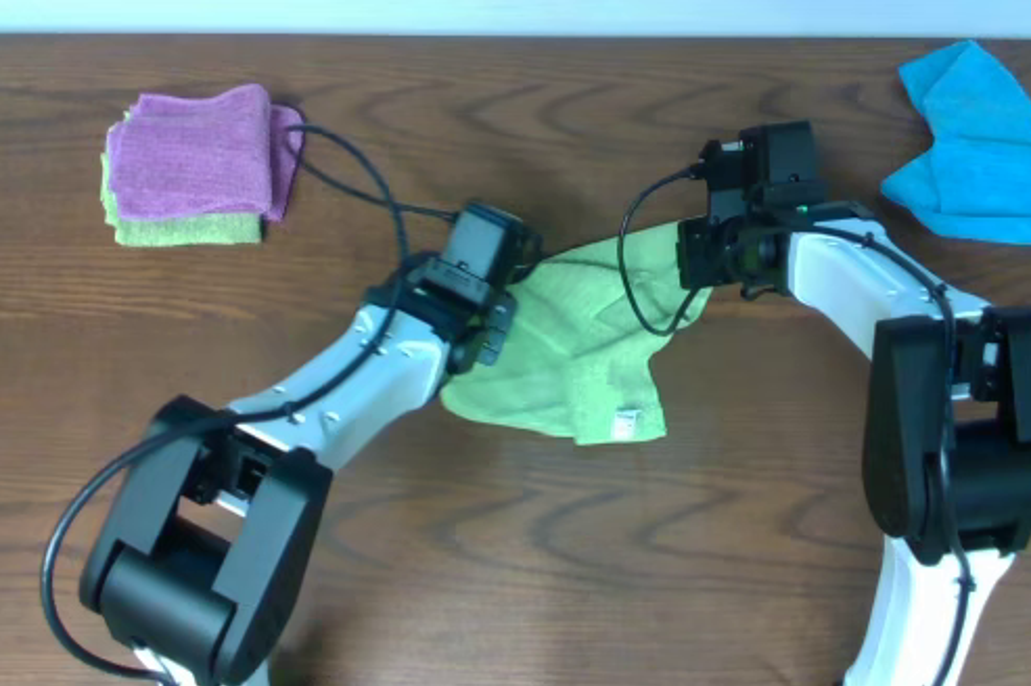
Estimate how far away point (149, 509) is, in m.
0.469
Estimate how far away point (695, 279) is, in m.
0.891
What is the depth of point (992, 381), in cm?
56.7
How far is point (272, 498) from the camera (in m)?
0.459
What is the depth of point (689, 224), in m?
0.885
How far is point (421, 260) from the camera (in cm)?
81.9
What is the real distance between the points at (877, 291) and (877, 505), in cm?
13.3
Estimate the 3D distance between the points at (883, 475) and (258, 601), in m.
0.355
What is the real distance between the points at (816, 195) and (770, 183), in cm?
3.8
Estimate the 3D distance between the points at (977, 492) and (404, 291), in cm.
37.8
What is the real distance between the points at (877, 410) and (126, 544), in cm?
41.7
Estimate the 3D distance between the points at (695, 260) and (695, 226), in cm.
3.1
